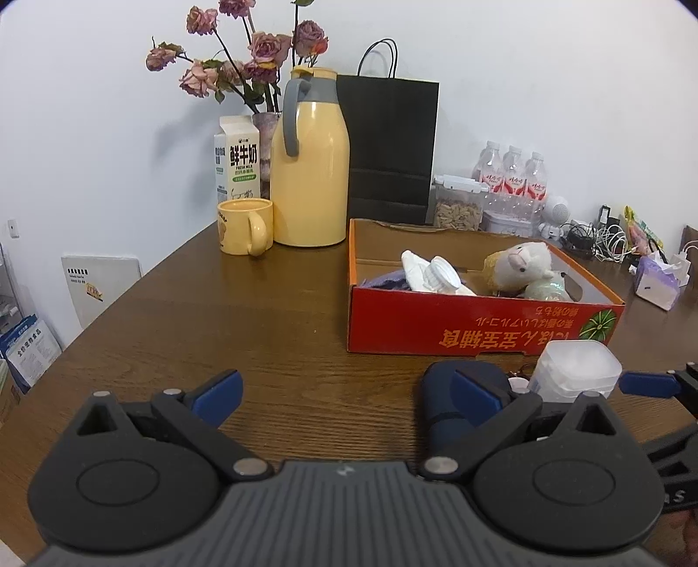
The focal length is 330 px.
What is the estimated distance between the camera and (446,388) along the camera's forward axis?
223 mm

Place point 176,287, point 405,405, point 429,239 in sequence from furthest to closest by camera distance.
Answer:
1. point 429,239
2. point 176,287
3. point 405,405

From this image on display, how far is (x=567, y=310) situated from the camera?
27.7 cm

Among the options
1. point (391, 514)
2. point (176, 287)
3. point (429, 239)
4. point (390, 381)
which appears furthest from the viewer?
point (429, 239)

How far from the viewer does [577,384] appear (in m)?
0.162

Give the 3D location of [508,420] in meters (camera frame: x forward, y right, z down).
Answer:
(0.075, 0.043, 0.034)

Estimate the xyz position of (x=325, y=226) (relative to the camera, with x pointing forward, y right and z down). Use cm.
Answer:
(54.5, -3.7, -11.1)

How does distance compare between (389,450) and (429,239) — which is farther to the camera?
(429,239)

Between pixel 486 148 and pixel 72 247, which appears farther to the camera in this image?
pixel 72 247

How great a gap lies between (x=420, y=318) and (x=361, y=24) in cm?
69.7

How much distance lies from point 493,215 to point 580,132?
399 mm

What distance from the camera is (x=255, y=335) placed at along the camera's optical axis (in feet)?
1.061

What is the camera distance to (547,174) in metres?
0.690

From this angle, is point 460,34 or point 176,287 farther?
point 460,34

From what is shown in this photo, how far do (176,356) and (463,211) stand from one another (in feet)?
1.899

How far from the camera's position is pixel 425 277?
0.326m

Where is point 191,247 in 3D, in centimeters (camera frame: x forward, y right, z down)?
(53.8, -28.2, -8.1)

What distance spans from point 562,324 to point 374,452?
9.14 inches

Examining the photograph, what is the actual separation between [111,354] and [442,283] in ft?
1.149

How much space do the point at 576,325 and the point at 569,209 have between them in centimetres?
62.9

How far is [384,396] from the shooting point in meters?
0.258

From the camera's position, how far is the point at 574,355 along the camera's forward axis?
0.178m

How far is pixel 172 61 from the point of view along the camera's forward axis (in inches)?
18.60
